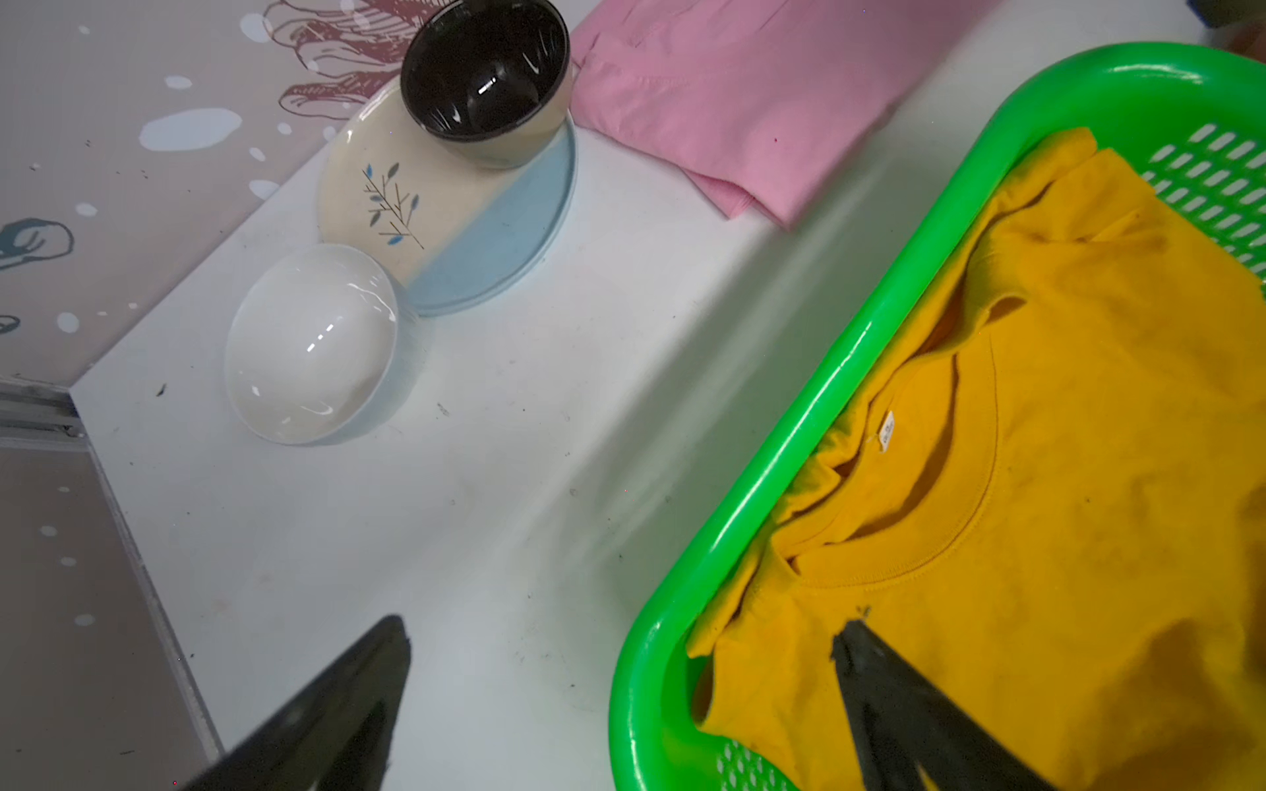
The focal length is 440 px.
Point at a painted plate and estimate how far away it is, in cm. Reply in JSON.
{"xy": [455, 223], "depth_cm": 33.3}
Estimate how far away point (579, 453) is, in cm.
28.7
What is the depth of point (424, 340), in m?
0.33
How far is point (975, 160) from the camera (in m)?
0.18
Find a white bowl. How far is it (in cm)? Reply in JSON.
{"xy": [322, 355], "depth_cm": 31.4}
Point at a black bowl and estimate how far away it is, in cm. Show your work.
Pixel: (490, 53)
Edge pixels: (401, 71), (566, 71)
Apparent size = 566 - 401 = 165 px
Physical size ≈ 10.8 cm
Depth = focal length · physical size / apparent size = 440 · 10.8 / 165 = 28.8 cm
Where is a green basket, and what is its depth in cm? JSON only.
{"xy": [1110, 89], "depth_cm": 18.7}
